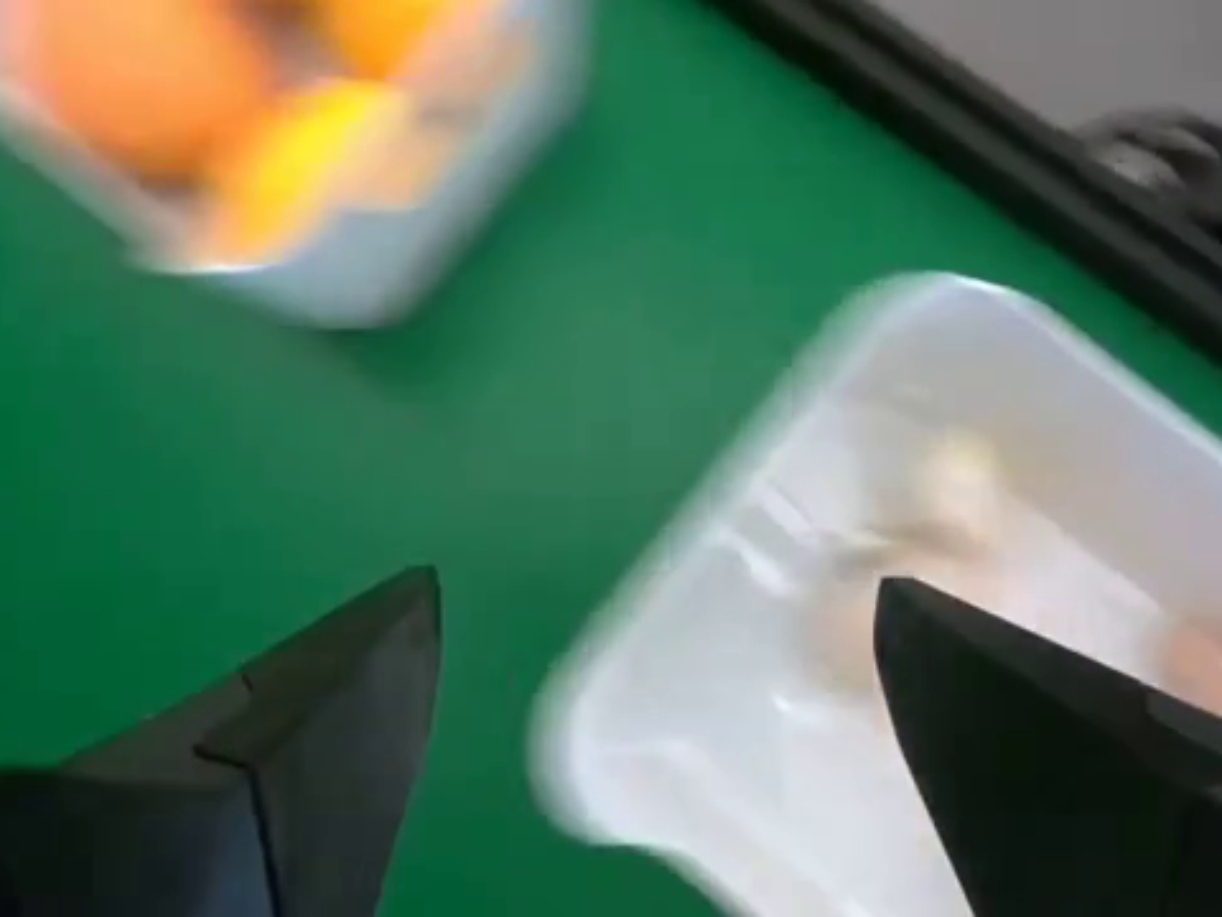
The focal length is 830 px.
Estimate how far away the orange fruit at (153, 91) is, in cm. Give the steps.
Physical size ≈ 6.5 cm
Edges: (31, 91), (271, 91)
Size in the image = 271 - 31 = 240 px
Distance from the camera = focal length · physical size / size in the image = 830 · 6.5 / 240 = 22.5 cm
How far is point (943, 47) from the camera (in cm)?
24.6
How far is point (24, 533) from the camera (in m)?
0.258
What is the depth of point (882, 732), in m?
0.230
